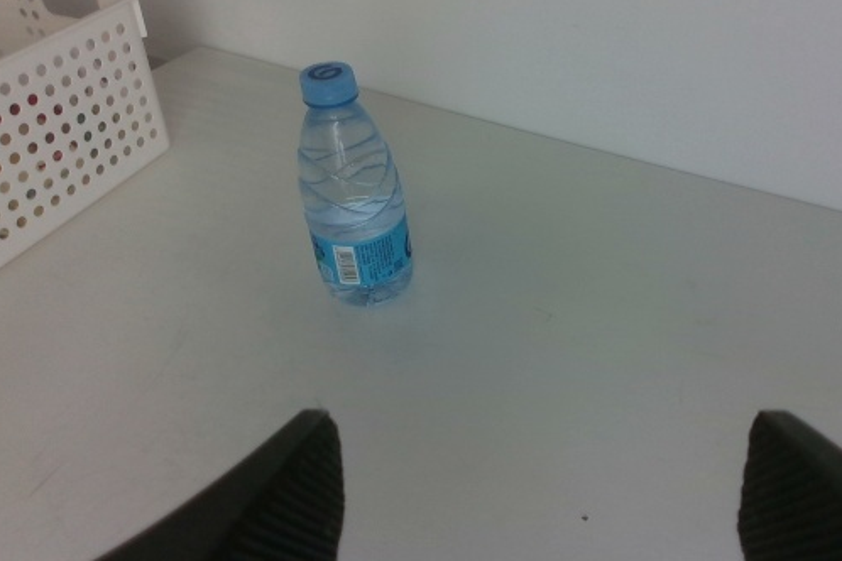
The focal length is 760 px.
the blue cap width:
3.1 cm
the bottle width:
6.2 cm
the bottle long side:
16.6 cm
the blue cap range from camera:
44.4 cm
